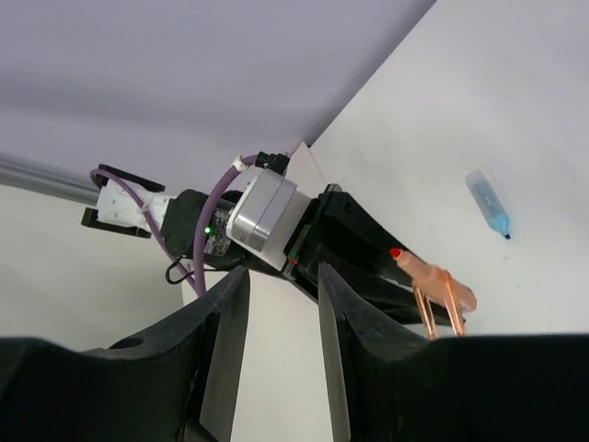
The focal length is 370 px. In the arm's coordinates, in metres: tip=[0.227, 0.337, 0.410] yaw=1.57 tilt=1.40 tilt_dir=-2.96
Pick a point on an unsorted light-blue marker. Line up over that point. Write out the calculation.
Unsorted light-blue marker: at (495, 215)
Spot straight below the gripper: (447, 314)
Error right in the image ≈ -0.018 m (measured parallel to the ground, though from here the point appears right of the landing spot)
Error up in the image ≈ 0.152 m
Image right, in the arm's axes = (cos(yaw), sin(yaw)) = (cos(1.57), sin(1.57)) = (0.001, 1.000)
Image up, in the arm's axes = (-sin(yaw), cos(yaw)) = (-1.000, 0.001)
Move = error right × image right + error up × image up = -0.018 × (0.001, 1.000) + 0.152 × (-1.000, 0.001) = (-0.152, -0.018) m
Target = tip + move = (0.227, 0.337) + (-0.152, -0.018) = (0.075, 0.319) m
Length of the move = √((-0.152)² + (-0.018)²) = 0.153 m
Already lined up (within 0.02 m)? 0.153 ≥ 0.02, so no
